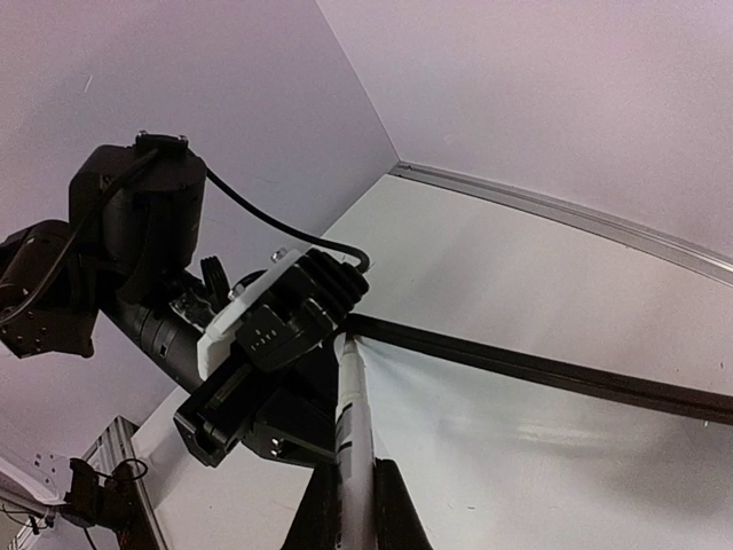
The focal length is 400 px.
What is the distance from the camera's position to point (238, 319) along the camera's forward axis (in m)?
0.136

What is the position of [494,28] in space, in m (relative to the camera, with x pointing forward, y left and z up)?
(0.394, -0.165, 0.300)

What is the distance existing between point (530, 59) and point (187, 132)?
0.491 meters

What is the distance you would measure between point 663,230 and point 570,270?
0.491 ft

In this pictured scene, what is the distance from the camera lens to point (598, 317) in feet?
1.252

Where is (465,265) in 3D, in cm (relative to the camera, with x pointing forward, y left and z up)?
(52.3, -14.6, 1.4)

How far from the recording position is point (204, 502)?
1.489 feet

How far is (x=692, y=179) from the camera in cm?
32.6

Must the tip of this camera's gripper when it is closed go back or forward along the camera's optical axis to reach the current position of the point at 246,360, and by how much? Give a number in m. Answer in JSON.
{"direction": "forward", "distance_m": 0.090}

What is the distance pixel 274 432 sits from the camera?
180 mm

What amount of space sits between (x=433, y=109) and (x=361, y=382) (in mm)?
580

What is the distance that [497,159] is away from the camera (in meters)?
0.576

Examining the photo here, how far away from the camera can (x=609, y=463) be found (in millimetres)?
265

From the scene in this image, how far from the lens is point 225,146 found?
582 mm

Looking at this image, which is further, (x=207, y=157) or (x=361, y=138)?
(x=361, y=138)

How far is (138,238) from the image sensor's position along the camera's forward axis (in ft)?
0.569

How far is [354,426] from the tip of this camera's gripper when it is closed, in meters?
0.013

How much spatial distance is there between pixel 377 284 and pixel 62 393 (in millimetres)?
577

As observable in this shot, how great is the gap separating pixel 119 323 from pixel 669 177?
54.7cm

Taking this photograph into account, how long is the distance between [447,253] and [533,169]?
0.184 m

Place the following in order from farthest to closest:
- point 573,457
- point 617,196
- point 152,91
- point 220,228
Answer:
point 220,228
point 152,91
point 617,196
point 573,457

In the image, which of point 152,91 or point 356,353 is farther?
point 152,91

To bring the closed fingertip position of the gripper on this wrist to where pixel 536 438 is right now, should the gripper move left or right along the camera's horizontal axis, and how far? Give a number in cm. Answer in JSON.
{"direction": "right", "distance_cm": 16.2}

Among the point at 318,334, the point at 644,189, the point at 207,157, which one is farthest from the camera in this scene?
the point at 207,157

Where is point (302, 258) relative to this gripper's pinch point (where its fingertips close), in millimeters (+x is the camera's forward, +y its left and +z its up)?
(36, 20, 57)

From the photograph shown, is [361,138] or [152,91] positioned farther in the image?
[361,138]

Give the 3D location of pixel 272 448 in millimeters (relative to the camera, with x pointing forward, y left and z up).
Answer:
(198, 47, -94)
